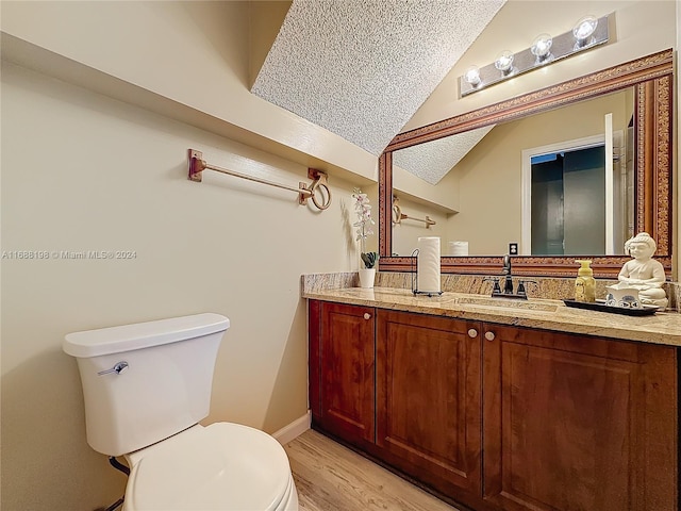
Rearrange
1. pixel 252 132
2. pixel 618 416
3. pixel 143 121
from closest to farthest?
pixel 618 416 → pixel 143 121 → pixel 252 132

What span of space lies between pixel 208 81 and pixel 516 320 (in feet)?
5.06

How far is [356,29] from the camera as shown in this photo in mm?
1478

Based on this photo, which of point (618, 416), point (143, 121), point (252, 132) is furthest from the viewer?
point (252, 132)

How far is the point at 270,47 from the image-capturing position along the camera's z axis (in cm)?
138

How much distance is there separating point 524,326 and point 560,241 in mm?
727

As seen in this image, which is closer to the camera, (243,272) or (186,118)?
(186,118)

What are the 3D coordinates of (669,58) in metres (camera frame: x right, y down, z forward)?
(1.37, -0.82, 1.26)

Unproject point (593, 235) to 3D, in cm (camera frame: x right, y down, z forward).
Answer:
(121, -9, 145)

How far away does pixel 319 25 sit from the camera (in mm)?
1391

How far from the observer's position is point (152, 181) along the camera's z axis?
1231 millimetres

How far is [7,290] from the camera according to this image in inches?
36.7

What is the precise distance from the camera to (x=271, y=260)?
167 centimetres

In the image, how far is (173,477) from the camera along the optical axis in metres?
0.81

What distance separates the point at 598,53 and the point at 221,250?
78.9 inches

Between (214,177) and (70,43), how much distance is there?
0.61 m

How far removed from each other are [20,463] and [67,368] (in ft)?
0.94

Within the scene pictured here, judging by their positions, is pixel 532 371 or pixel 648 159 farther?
pixel 648 159

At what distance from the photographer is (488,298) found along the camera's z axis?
5.33 ft

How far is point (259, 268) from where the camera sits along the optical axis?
1.61m

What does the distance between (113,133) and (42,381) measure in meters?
0.89

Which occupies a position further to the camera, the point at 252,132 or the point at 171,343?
the point at 252,132

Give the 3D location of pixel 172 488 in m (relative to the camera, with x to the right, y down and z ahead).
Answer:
(-0.43, 0.59, 0.77)
